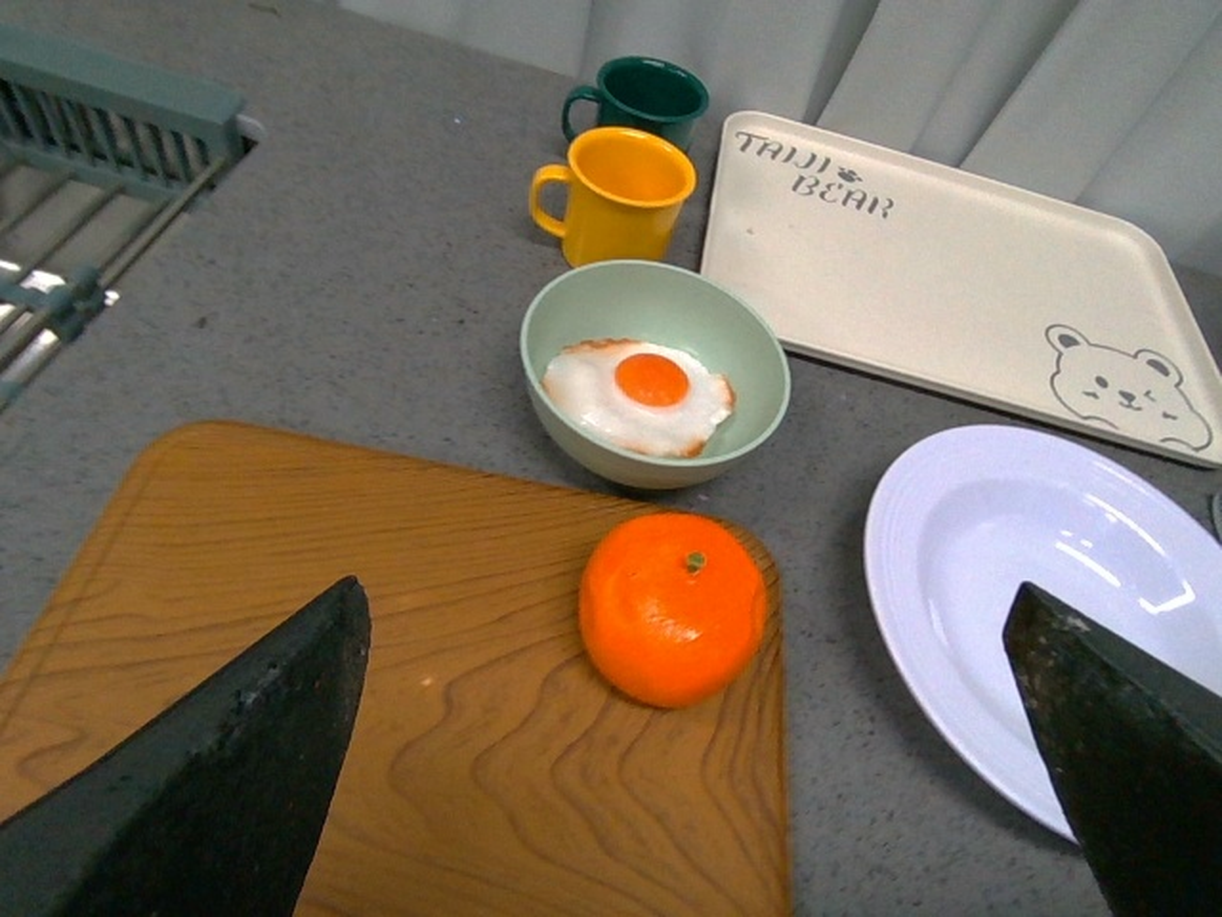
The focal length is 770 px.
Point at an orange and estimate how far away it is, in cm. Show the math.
Position in the image: (671, 606)
Edges: (674, 512), (674, 707)
Apparent size = 707 - 512 = 195 px
Physical size ≈ 7.4 cm
Depth = focal length · physical size / apparent size = 770 · 7.4 / 195 = 29.2 cm
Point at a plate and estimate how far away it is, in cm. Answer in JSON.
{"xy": [991, 574], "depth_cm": 39.3}
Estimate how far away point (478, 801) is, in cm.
27.6
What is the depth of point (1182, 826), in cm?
7.3
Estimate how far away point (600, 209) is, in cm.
43.3
